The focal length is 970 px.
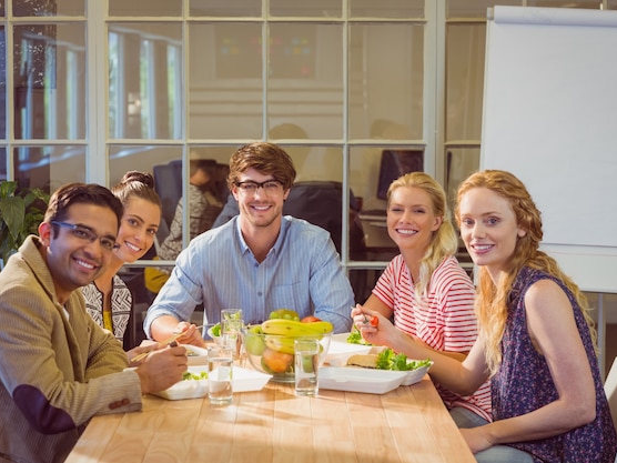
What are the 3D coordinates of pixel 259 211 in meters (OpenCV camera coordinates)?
(-0.16, -0.07, 3.16)

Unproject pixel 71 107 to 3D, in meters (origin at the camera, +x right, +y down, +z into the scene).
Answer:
(-1.03, -0.54, 4.24)

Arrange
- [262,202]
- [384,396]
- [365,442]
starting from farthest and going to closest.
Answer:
[262,202] > [384,396] > [365,442]

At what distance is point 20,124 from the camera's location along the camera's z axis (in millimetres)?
4257

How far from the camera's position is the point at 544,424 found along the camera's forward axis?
7.52 feet

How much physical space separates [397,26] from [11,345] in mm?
2665

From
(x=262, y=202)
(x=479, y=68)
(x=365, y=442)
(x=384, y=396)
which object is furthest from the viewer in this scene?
(x=479, y=68)

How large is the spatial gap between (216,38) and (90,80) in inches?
22.8

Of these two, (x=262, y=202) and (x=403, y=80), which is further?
(x=403, y=80)

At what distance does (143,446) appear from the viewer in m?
1.82

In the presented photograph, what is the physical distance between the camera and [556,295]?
2292mm

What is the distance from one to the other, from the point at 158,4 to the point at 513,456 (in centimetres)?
265

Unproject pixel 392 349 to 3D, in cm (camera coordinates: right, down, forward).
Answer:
(22, 31, 258)

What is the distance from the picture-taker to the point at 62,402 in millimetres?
1972

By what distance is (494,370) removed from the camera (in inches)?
98.5

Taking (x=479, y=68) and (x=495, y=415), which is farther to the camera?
(x=479, y=68)

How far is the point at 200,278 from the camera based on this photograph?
10.7 ft

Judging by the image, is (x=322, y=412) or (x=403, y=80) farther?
(x=403, y=80)

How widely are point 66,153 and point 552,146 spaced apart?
2.06m

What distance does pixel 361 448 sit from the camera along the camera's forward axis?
5.99 ft

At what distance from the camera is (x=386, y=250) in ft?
13.8

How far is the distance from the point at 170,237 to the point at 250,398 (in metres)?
2.12

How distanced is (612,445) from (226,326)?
99 centimetres
